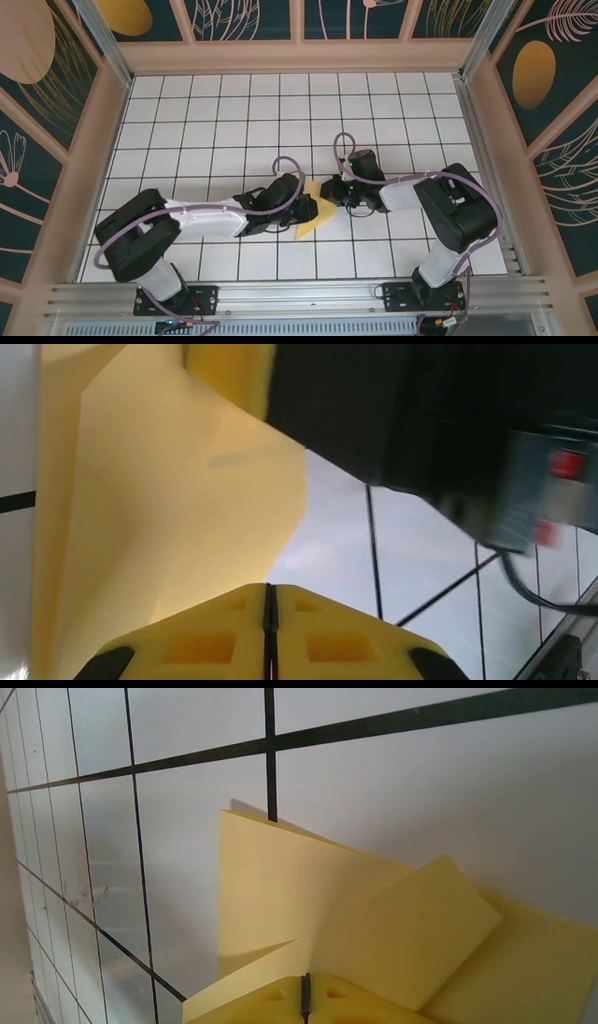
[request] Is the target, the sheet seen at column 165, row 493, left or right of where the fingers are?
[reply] Left
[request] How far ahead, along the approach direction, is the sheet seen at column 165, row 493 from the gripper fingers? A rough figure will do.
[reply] 0.04m
